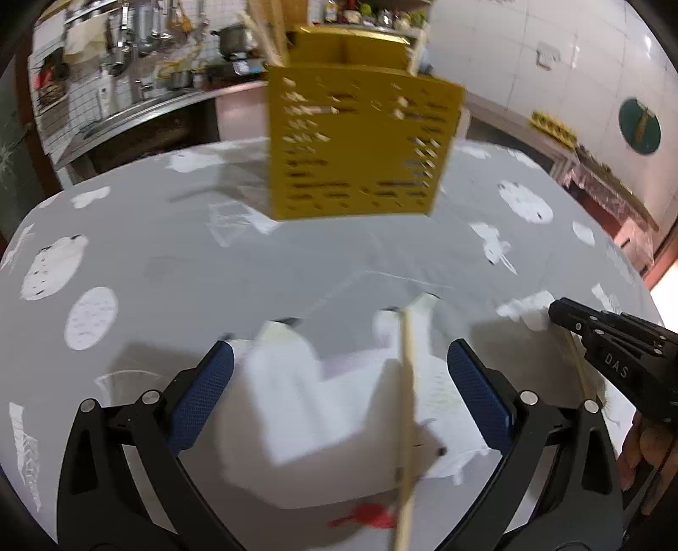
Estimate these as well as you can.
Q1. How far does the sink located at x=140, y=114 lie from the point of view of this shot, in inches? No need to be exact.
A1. ~21 inches

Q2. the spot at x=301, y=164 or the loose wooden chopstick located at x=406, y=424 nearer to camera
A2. the loose wooden chopstick located at x=406, y=424

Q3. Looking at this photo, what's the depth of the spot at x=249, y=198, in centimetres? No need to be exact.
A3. ~23 centimetres

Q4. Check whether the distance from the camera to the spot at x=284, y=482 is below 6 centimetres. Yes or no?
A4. no

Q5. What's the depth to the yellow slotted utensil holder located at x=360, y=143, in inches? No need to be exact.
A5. ~7 inches

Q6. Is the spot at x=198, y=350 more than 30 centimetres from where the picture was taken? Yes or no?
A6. no

